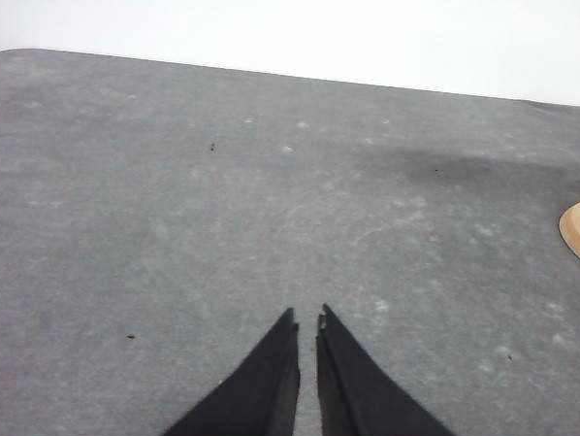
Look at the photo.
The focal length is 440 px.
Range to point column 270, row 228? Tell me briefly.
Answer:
About 34.8 cm from the camera.
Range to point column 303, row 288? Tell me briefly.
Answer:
About 29.5 cm from the camera.
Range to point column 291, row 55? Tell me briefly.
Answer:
About 67.6 cm from the camera.
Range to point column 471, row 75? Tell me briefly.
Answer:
About 68.9 cm from the camera.
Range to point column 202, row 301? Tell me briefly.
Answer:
About 27.8 cm from the camera.
